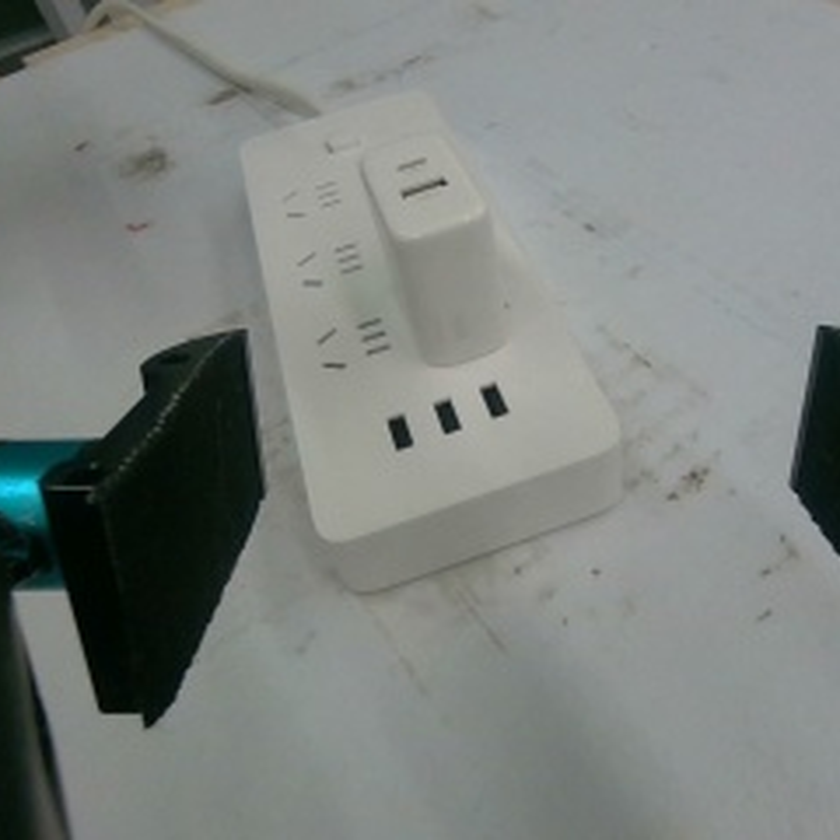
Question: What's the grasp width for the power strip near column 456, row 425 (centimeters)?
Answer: Roughly 8.5 centimeters

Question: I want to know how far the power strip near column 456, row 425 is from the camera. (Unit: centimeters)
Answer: Roughly 21.1 centimeters

